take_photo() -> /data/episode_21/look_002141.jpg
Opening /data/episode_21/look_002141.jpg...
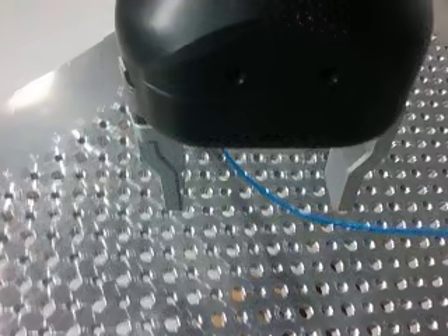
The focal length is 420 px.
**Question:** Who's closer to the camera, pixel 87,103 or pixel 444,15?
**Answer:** pixel 87,103

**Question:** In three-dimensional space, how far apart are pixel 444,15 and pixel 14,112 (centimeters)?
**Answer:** 42 centimeters

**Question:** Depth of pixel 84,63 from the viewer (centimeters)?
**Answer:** 34 centimeters

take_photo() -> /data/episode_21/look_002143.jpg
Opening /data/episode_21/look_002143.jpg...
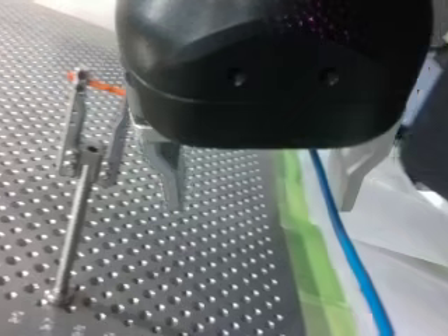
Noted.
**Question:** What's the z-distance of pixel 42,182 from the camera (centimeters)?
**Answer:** 39 centimeters

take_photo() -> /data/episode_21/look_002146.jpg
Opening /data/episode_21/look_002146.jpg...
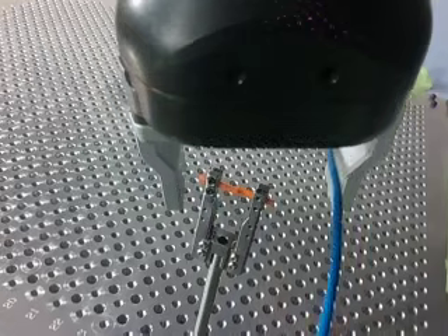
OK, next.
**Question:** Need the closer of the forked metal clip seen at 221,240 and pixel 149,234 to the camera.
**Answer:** the forked metal clip seen at 221,240

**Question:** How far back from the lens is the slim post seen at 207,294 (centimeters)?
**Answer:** 26 centimeters

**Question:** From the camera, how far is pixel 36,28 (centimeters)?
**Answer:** 69 centimeters

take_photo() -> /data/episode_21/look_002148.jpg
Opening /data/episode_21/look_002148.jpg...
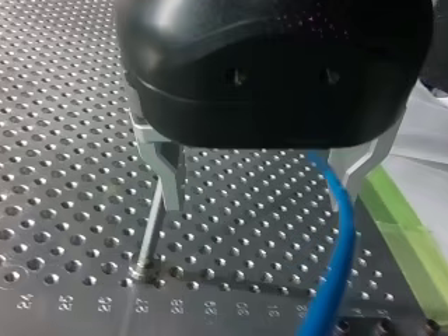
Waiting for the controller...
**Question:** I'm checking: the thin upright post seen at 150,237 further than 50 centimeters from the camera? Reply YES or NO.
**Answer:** NO

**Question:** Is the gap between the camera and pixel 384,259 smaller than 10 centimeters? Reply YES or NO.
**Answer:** NO

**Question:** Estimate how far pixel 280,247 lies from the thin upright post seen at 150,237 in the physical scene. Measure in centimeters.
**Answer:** 11 centimeters

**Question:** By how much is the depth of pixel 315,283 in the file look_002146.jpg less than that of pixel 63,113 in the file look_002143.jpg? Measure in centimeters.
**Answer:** 12 centimeters

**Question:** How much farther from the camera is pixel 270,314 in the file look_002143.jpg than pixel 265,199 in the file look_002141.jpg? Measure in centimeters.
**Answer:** 5 centimeters

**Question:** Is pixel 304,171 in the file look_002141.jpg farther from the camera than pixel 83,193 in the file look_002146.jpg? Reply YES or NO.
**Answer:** NO

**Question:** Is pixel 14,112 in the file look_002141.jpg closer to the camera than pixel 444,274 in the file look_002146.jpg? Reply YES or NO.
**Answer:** YES

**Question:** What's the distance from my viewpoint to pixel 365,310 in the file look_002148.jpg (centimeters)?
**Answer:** 28 centimeters

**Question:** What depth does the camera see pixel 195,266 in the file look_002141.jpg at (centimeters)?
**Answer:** 27 centimeters

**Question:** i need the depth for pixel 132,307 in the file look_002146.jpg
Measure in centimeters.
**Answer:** 33 centimeters

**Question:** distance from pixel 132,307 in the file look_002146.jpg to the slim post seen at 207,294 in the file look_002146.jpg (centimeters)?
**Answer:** 10 centimeters

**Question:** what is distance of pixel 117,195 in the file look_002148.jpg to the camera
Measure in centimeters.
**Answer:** 30 centimeters

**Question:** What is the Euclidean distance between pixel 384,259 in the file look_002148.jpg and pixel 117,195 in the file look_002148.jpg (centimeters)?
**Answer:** 21 centimeters

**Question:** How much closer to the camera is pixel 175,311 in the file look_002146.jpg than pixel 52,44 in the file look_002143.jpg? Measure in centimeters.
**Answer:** 34 centimeters

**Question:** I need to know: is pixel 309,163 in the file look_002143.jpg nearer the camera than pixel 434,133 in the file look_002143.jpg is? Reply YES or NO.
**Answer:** YES

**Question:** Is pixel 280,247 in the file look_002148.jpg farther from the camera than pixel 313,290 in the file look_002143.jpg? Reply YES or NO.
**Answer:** NO

